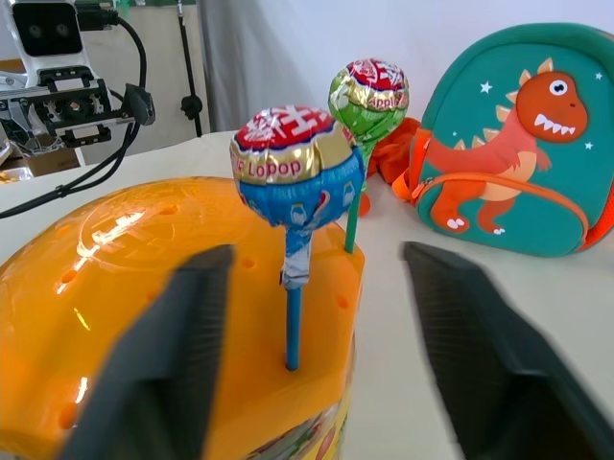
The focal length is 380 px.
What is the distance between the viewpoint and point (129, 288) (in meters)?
0.126

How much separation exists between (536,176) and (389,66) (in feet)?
1.419

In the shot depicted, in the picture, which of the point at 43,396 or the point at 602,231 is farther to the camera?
the point at 602,231

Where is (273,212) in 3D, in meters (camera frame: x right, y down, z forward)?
(-0.007, -0.004, 0.092)

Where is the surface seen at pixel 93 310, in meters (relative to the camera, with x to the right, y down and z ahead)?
(-0.066, 0.026, 0.120)

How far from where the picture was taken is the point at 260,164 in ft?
0.295

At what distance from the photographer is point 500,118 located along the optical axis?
1.592 feet

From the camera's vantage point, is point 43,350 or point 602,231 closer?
point 43,350

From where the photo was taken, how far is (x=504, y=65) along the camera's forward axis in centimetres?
47.6

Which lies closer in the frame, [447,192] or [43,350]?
[43,350]

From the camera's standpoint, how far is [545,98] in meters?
0.468

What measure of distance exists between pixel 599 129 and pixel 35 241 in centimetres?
57.4

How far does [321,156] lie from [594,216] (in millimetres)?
531

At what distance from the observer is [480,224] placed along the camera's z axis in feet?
1.668

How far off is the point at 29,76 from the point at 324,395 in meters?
0.318

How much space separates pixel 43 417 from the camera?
0.099 metres

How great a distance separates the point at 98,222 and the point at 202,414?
10.8 centimetres

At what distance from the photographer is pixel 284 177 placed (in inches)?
3.50

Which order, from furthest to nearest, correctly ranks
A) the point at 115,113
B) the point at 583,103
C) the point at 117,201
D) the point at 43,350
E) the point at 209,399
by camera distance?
the point at 583,103
the point at 115,113
the point at 117,201
the point at 43,350
the point at 209,399

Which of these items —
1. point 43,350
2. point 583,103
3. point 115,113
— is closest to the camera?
point 43,350

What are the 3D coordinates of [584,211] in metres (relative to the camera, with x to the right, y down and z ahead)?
(0.359, -0.020, 0.476)

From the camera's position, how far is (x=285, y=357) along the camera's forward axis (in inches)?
4.67

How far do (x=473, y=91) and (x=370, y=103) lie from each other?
0.417 meters
